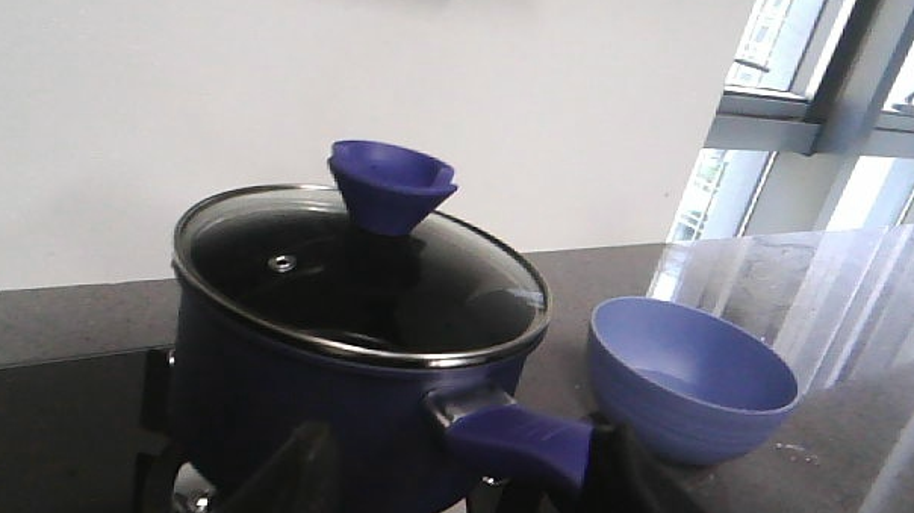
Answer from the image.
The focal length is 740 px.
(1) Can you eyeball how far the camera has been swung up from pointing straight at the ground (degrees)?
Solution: 66°
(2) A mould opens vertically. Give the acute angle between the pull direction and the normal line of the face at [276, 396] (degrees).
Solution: 87°
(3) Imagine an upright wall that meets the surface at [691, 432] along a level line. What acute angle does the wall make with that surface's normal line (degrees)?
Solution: 76°
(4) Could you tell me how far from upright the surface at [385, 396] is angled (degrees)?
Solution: 1°
